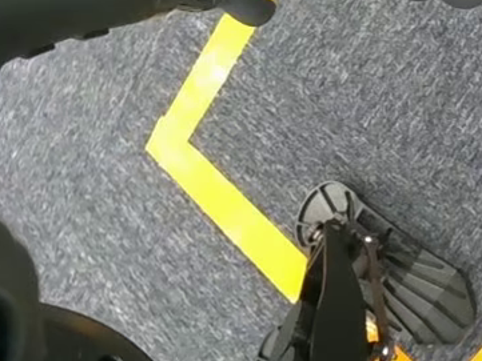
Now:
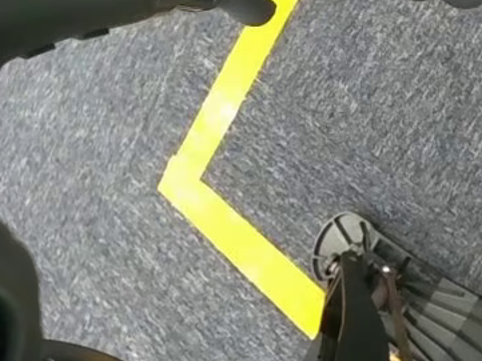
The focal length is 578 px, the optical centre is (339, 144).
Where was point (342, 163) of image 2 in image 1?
[330, 132]
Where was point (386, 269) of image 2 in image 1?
[368, 239]
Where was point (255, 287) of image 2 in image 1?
[239, 249]
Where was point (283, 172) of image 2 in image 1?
[271, 138]
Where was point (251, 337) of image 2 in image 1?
[233, 298]
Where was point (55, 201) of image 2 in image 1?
[42, 156]
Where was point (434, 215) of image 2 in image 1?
[418, 188]
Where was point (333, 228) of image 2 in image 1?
[318, 196]
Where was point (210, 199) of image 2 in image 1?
[197, 161]
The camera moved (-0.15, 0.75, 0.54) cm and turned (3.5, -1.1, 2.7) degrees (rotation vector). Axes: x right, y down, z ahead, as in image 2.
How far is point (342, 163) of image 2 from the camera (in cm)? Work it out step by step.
Match in image 1: (330, 132)
Lens distortion: small
Corrected for the turn = (330, 132) rotated by (-3.5, 1.1, -2.7) degrees = (341, 167)
Shift in y = 167 - 163 = 4 px, too small to triangulate
Estimated depth ≈ 94.8 cm
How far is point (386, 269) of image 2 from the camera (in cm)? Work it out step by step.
Match in image 1: (368, 239)
Lens distortion: small
Corrected for the turn = (368, 239) rotated by (-3.5, 1.1, -2.7) degrees = (385, 274)
Shift in y = 274 - 269 = 5 px, too small to triangulate
Estimated depth ≈ 84.5 cm
